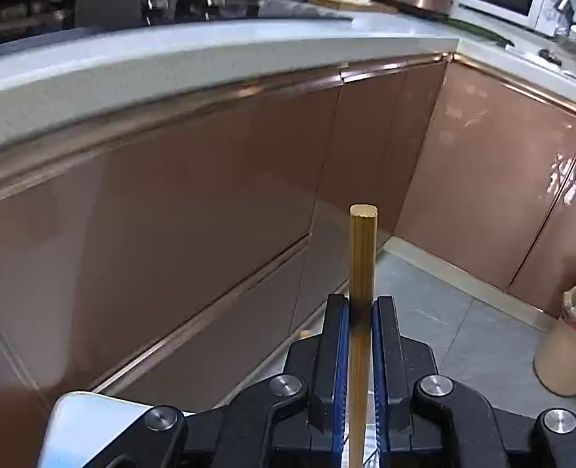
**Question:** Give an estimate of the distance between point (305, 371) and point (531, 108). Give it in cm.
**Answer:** The distance of point (305, 371) from point (531, 108) is about 111.3 cm.

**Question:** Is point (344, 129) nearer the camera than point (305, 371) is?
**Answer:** No

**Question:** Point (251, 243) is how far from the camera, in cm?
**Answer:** Relative to the camera, point (251, 243) sits at a depth of 62.7 cm.

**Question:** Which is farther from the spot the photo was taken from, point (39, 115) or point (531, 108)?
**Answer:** Comparing how far point (39, 115) and point (531, 108) are from the camera, the farther is point (531, 108).

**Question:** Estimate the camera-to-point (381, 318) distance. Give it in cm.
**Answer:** In this image, the depth of point (381, 318) is roughly 10.9 cm.

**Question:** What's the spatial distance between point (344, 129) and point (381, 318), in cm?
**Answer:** The straight-line distance between point (344, 129) and point (381, 318) is 62.9 cm.

